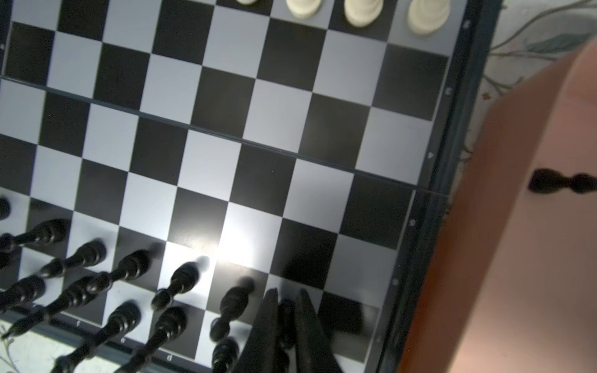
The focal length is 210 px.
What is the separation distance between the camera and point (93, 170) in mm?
109

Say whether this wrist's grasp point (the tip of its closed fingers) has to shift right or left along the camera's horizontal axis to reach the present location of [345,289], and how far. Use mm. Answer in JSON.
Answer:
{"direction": "right", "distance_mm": 28}

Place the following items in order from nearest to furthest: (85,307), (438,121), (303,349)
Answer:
(303,349), (438,121), (85,307)

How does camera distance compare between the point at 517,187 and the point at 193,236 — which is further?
the point at 193,236

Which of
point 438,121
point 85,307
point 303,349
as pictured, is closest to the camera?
point 303,349

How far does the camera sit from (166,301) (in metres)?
0.09

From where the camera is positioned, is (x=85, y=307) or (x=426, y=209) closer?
(x=426, y=209)

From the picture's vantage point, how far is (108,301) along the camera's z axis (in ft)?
0.37

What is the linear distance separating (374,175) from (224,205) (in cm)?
7.2

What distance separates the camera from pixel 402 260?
9.6cm

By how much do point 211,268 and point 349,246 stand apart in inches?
2.71

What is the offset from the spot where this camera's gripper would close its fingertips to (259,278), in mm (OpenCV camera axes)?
(-13, -6, 9)

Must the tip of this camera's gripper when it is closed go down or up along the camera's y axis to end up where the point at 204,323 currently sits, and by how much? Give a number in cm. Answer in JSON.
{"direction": "down", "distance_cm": 1.8}

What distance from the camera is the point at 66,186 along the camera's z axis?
0.11 m

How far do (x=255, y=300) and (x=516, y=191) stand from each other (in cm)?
11.3

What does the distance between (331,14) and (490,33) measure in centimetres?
6.7

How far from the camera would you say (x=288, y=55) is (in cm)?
9.7

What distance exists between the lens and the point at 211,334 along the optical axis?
0.275 feet

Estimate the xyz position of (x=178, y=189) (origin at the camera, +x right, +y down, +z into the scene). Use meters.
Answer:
(-0.055, 0.004, 0.105)

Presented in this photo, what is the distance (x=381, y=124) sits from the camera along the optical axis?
9.5 centimetres

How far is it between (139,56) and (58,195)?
8.3 centimetres

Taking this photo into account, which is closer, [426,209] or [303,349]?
[303,349]

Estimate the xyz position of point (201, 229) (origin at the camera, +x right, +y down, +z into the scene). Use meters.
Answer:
(-0.043, 0.023, 0.105)

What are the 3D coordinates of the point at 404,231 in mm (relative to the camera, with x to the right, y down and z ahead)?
(53, 21, 95)

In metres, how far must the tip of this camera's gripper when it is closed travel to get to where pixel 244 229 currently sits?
0.04

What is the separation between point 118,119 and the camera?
10.7cm

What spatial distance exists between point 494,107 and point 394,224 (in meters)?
0.07
